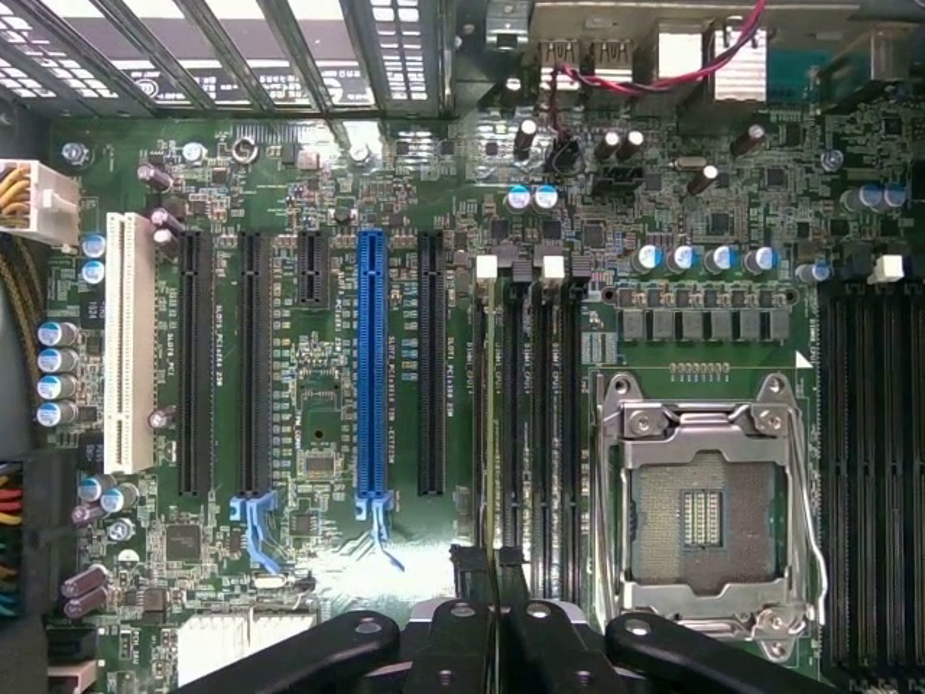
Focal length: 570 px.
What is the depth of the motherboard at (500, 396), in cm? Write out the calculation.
Actual span ≈ 27.3 cm
Edge pixels: (55, 406), (818, 389)
Span in the image = √((818 − 55)² + (406 − 389)²) = 763 px
Distance = focal length × actual span / span in the image = 570 × 27.3 / 763 = 20.4 cm
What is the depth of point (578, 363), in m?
0.205
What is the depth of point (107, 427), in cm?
18.8
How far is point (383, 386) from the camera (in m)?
0.202
